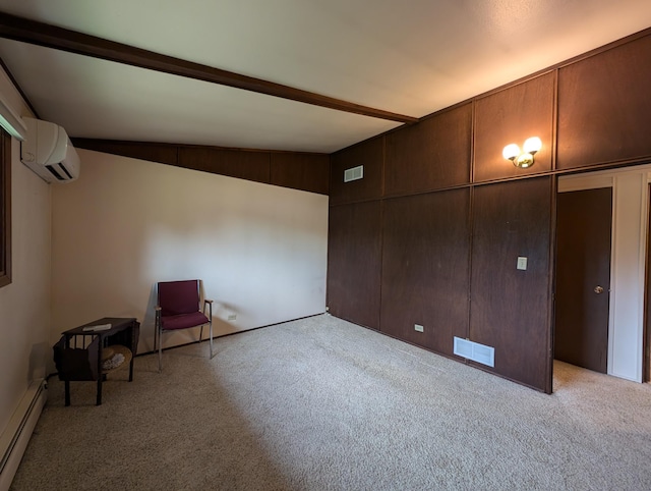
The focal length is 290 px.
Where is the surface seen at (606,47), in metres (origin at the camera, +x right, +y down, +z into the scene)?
(2.17, -1.53, 2.26)

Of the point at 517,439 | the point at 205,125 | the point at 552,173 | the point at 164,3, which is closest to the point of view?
the point at 164,3

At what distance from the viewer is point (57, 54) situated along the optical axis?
5.86 feet

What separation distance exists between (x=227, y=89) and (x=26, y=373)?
8.92ft

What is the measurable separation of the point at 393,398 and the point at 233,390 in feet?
4.61

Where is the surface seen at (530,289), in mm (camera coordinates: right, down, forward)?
(1889, 408, 2699)

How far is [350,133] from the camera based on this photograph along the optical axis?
13.1 ft

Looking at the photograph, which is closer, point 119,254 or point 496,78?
point 496,78

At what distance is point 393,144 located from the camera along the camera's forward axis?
399 cm

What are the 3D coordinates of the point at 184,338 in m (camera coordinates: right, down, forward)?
(-1.77, 1.17, 3.68)

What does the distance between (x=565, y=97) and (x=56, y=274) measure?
5.03 meters

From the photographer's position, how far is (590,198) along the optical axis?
10.8 ft

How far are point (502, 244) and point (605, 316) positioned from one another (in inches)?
60.6

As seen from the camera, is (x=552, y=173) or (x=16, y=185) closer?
(x=16, y=185)

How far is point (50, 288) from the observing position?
291cm

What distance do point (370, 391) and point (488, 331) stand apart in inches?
54.6

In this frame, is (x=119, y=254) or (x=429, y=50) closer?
(x=429, y=50)

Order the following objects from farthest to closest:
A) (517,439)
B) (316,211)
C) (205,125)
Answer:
(316,211) > (205,125) > (517,439)

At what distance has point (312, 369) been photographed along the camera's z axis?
3.06 meters

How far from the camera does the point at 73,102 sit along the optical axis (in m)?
2.38

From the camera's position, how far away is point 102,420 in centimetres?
217

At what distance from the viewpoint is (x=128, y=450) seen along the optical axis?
187 cm

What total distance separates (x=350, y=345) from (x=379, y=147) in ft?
9.06
